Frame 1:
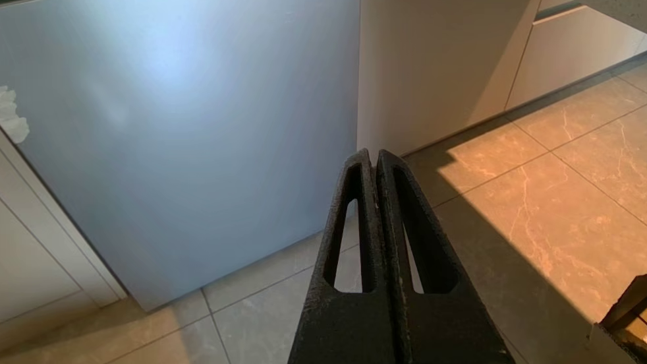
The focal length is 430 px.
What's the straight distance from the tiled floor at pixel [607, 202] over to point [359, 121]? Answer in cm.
79.6
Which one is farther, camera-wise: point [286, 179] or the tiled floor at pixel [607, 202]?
tiled floor at pixel [607, 202]
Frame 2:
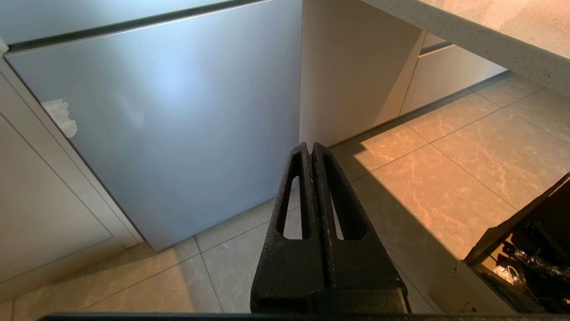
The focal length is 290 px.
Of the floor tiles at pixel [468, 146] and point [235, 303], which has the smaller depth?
point [235, 303]
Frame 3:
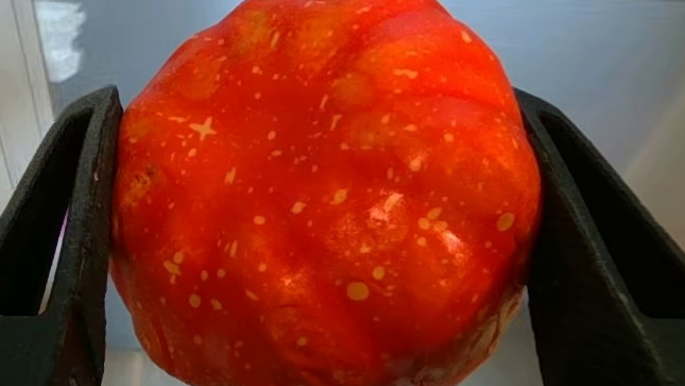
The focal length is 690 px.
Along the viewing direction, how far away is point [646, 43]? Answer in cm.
66.5
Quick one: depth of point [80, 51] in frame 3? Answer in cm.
58.4
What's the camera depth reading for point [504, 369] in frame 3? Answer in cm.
115.7
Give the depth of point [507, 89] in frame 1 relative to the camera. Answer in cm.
132.4
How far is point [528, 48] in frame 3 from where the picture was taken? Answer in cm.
63.9
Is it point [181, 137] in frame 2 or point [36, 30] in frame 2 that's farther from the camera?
point [181, 137] in frame 2
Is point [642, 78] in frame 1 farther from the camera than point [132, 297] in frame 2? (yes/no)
Yes
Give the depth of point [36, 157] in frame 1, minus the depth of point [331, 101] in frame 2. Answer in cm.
-41.8
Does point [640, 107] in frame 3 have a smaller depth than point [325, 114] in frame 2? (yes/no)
Yes
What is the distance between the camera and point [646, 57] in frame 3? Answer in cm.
68.3
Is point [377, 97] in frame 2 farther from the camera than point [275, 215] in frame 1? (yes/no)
Yes
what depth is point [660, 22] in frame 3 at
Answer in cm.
64.7
